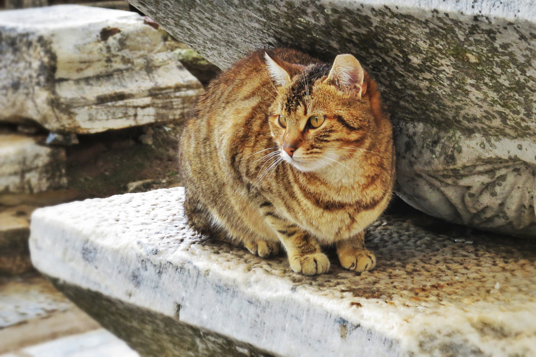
<question>Guess how far the tabby cat is from the lens. Measure in m. Leave out the unit.</question>
<answer>1.20</answer>
<question>Depth ordering question: point (94,224) in front of point (333,280) relative to the camera? Answer yes or no.</question>
<answer>no</answer>
<question>How far away from the viewer does point (477,173) sit? Measure in m. Leave out the unit.</question>
<answer>1.30</answer>
<question>Distance of point (248,115) from camera < 3m? Answer yes or no.</question>
<answer>yes</answer>
<question>Kindly provide the distance between the tabby cat at pixel (290,159) and point (248,115). Measure in m. Leave out the unit.</question>
<answer>0.13</answer>
<question>Give the 3D distance separating point (477,173) and point (94,224). Measure in m. Leave out the unit.</question>
<answer>0.56</answer>
